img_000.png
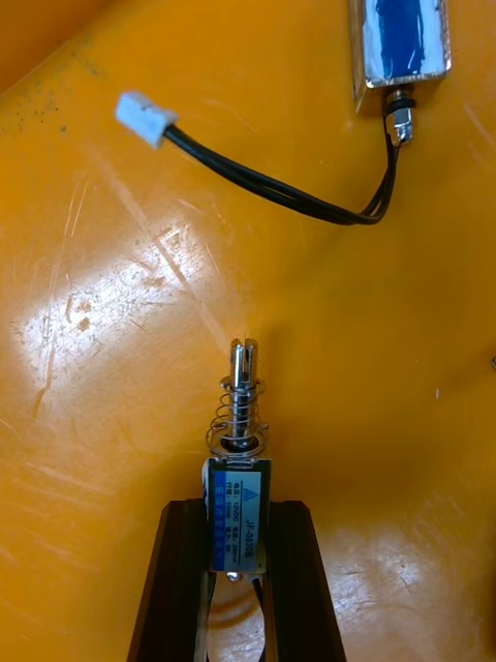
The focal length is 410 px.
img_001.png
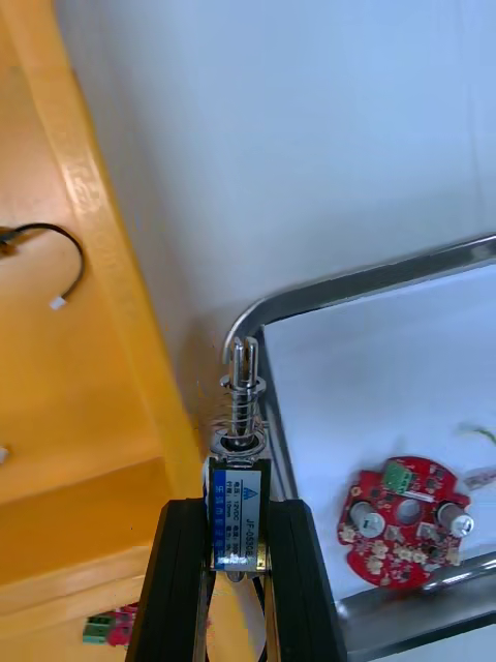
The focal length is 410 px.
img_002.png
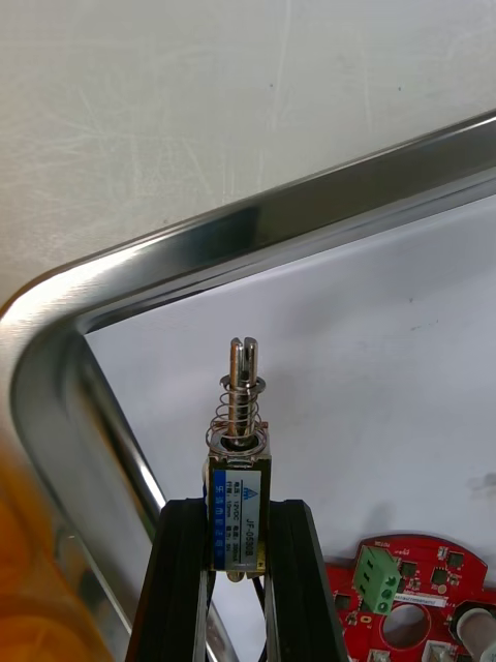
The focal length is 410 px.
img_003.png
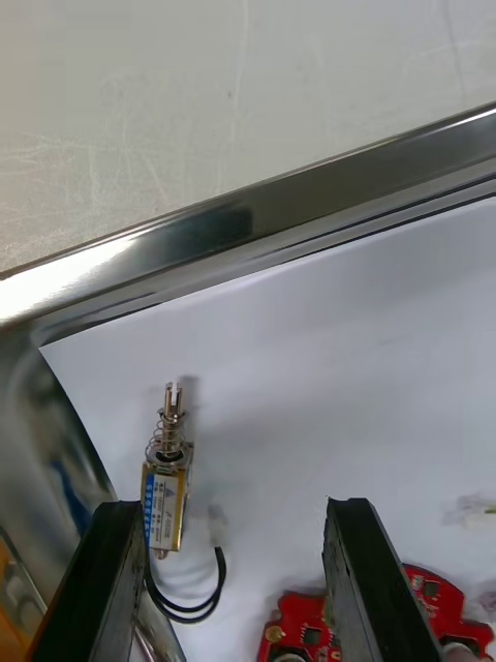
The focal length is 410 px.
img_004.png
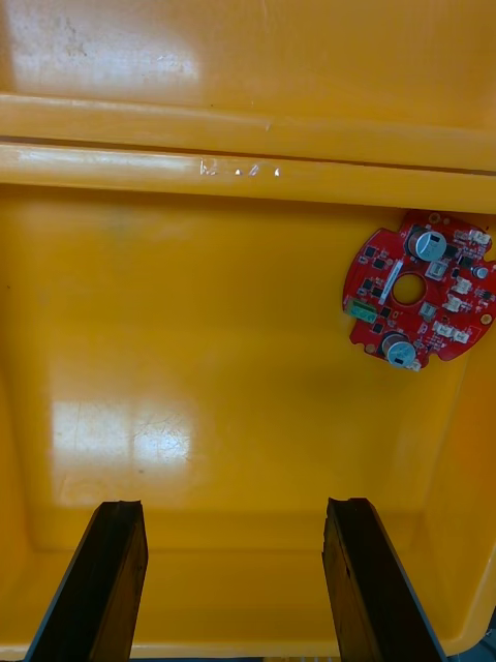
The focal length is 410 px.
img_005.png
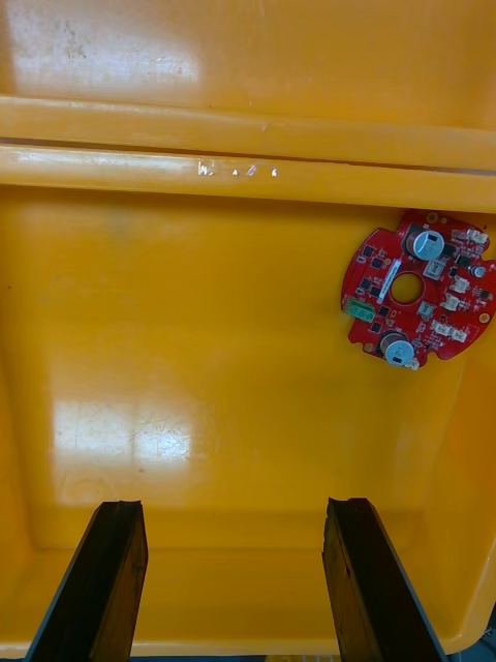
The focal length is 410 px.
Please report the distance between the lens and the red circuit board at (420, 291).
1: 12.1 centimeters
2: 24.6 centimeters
2: 24.6 centimeters
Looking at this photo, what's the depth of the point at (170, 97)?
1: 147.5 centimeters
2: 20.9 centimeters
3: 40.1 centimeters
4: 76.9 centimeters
2: 20.9 centimeters
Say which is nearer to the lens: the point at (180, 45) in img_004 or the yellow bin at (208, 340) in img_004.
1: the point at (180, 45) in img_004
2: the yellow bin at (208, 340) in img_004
1: the point at (180, 45) in img_004
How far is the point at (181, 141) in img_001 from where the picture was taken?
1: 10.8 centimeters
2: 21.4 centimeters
2: 21.4 centimeters
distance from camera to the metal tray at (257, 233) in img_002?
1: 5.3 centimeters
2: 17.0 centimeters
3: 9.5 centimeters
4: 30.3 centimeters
3: 9.5 centimeters
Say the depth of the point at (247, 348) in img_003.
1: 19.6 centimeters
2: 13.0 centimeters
2: 13.0 centimeters
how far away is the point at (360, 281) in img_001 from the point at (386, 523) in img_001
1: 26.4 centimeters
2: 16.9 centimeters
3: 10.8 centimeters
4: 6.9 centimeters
2: 16.9 centimeters
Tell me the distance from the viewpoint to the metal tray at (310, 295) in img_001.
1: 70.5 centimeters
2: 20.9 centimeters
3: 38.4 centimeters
2: 20.9 centimeters
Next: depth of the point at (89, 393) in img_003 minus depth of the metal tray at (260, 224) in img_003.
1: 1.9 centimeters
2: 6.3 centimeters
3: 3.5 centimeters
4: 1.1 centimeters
3: 3.5 centimeters
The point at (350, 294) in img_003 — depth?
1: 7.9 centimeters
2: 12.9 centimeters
2: 12.9 centimeters
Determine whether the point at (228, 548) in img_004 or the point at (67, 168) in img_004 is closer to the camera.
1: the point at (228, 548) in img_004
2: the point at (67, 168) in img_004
2: the point at (67, 168) in img_004
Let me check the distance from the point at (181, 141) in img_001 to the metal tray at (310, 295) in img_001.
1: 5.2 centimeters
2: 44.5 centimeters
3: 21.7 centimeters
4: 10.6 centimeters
4: 10.6 centimeters
